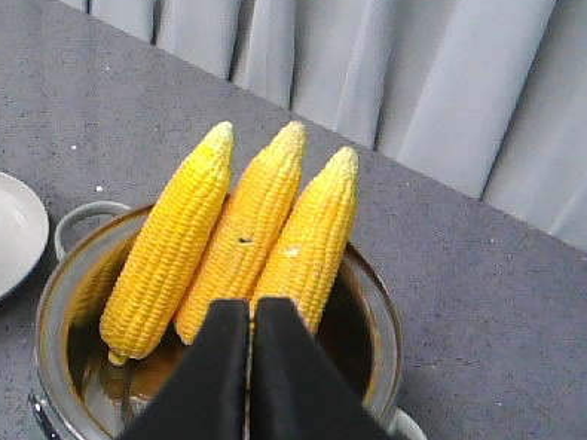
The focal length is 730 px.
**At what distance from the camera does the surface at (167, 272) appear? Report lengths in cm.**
50.4cm

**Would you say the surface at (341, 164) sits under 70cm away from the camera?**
yes

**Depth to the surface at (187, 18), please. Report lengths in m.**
0.904m

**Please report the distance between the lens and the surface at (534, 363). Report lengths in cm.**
66.1cm

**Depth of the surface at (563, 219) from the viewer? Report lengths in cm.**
77.0cm

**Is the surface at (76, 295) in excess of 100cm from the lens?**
no

